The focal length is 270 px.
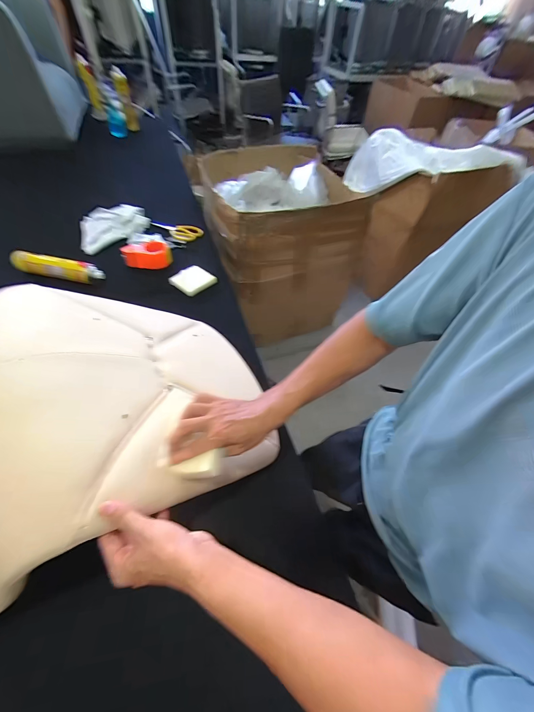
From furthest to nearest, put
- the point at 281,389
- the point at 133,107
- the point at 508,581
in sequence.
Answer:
the point at 133,107 > the point at 281,389 > the point at 508,581

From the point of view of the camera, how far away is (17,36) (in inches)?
43.82

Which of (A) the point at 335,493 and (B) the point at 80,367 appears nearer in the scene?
(B) the point at 80,367

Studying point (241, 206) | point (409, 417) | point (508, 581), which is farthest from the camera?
point (241, 206)

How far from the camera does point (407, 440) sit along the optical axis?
0.362 m

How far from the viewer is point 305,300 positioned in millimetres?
1477

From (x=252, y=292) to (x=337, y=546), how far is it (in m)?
1.057

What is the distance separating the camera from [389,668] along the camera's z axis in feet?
0.746

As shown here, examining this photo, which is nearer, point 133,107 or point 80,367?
point 80,367

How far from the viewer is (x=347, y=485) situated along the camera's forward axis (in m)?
0.590

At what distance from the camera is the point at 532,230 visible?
0.212m

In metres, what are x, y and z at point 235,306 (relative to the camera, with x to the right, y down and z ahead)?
(-0.162, -0.252, 1.348)

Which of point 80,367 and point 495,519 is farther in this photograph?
point 80,367

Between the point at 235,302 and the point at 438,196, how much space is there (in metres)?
1.247

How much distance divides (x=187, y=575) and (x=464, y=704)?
0.242m

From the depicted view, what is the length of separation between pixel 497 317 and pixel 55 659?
0.915 metres

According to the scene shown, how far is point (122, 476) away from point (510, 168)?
7.211ft

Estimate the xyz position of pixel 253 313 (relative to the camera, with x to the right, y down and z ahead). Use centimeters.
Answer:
(-7.1, -22.9, 141.9)

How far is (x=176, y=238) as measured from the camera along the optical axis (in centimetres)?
103.6

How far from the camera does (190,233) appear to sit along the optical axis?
3.460ft

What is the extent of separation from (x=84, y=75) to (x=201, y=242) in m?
1.473

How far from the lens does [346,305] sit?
66.26 inches

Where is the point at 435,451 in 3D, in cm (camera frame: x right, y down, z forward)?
(18.9, 10.7, 29.6)
